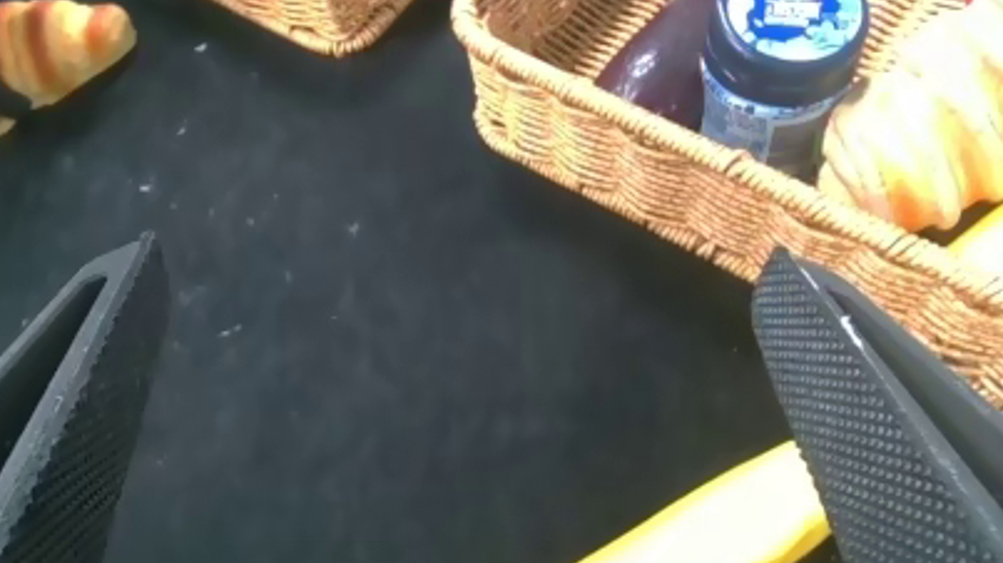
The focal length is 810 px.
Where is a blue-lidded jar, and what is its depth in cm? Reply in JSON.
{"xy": [790, 18], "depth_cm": 25.7}
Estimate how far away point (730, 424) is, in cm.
29.8
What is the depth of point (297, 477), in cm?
33.1
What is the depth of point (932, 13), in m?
0.348
